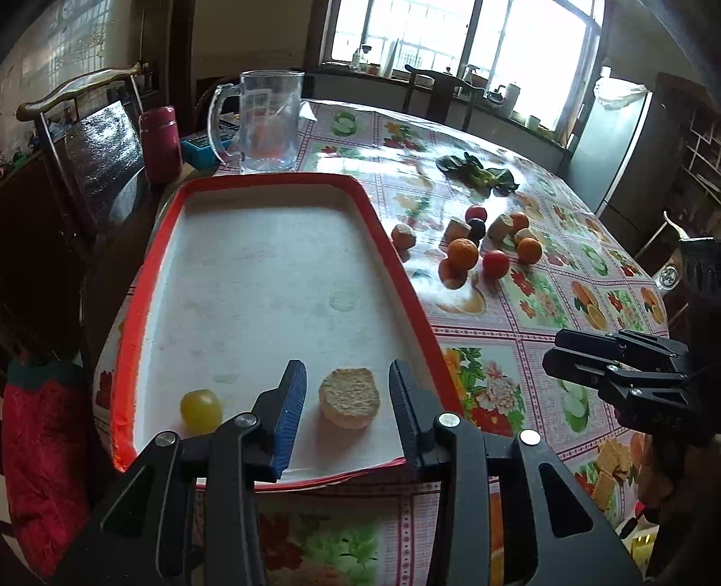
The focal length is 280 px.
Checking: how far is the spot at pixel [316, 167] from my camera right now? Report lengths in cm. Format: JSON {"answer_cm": 38.5}
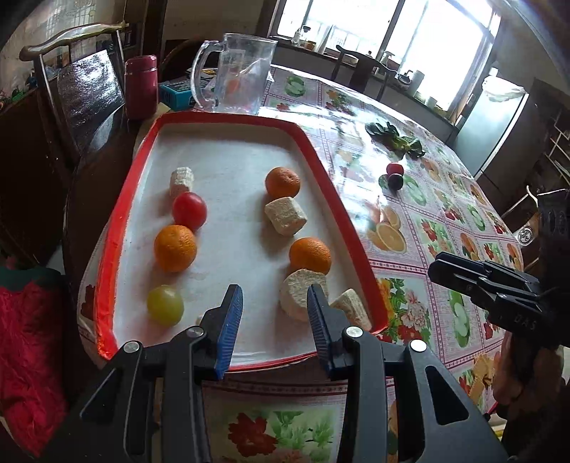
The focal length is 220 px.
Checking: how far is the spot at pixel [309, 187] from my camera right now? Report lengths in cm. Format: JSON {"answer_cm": 25.6}
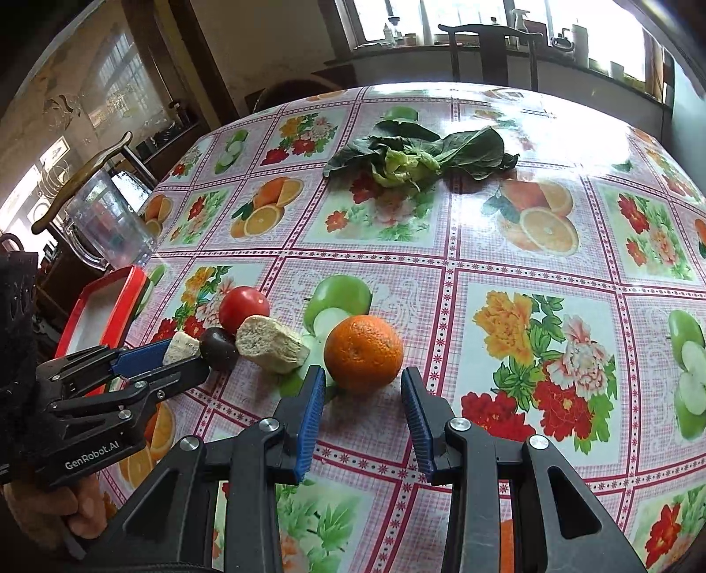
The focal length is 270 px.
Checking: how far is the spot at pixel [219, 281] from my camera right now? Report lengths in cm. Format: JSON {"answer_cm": 20.8}
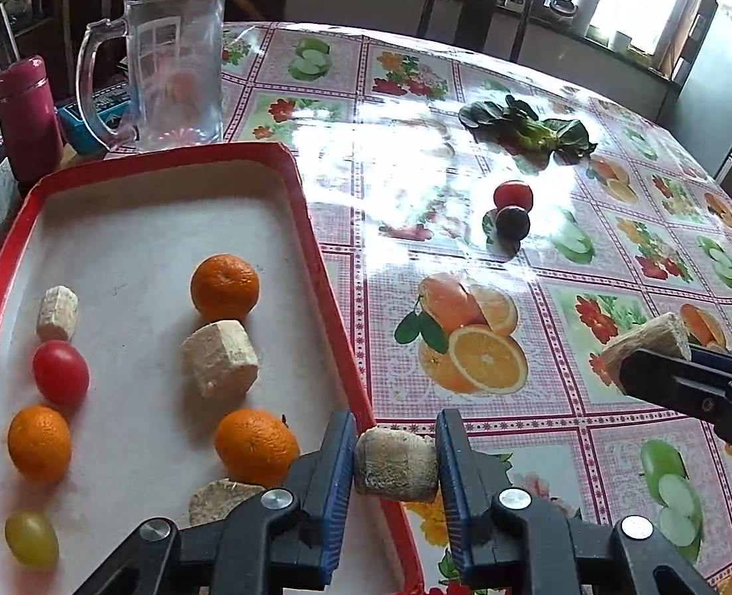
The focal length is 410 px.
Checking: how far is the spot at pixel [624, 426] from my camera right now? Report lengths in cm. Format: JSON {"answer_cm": 20.2}
